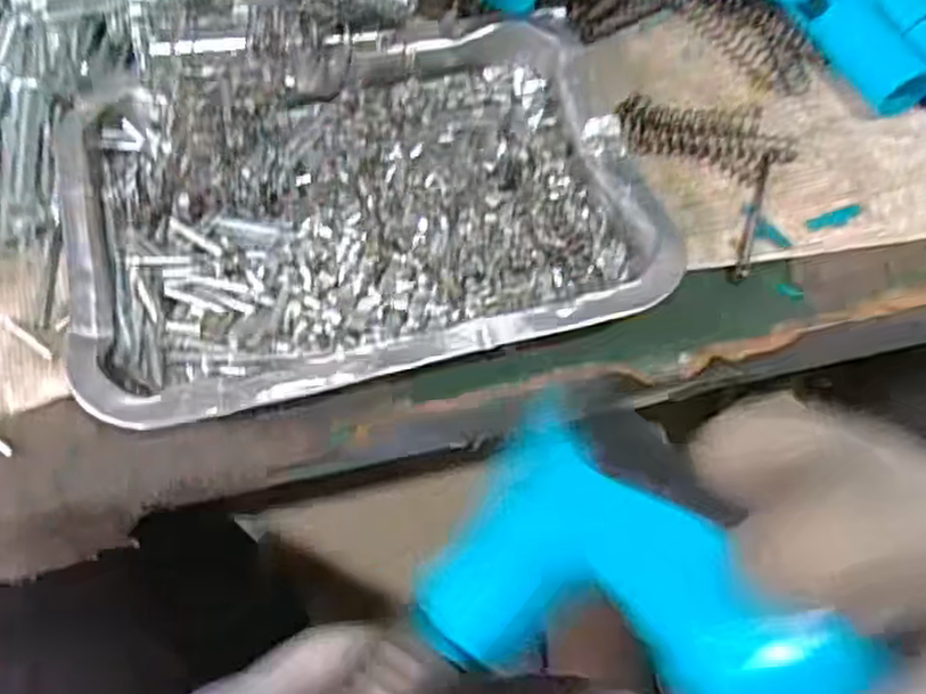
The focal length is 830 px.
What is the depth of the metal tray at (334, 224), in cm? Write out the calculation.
Edge pixels: (64, 362), (683, 239)
Real size ~ 28.5 cm
Size in the image = sqrt((683 - 64)**2 + (362 - 239)**2) = 631 px
Depth = focal length * real size / size in the image = 830 * 28.5 / 631 = 37.5 cm
